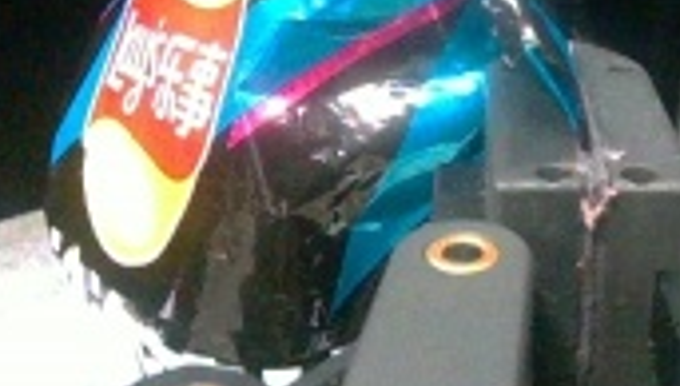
**Are the camera and the spot at pixel (542,185) separated by more than 2 inches?
(A) Yes
(B) No**
A

**The spot at pixel (208,320) is how far from the camera?
(A) 8.6 inches
(B) 4.6 inches**
B

**Find the depth of the bag located at (272,141).
(A) 2.2 inches
(B) 1.2 inches
(C) 4.2 inches**
C

**Range to the spot at pixel (431,328)?
(A) 4.5 inches
(B) 2.6 inches**
B

**Pick the farther one: the spot at pixel (367,57) or the spot at pixel (550,260).
(A) the spot at pixel (550,260)
(B) the spot at pixel (367,57)**
B

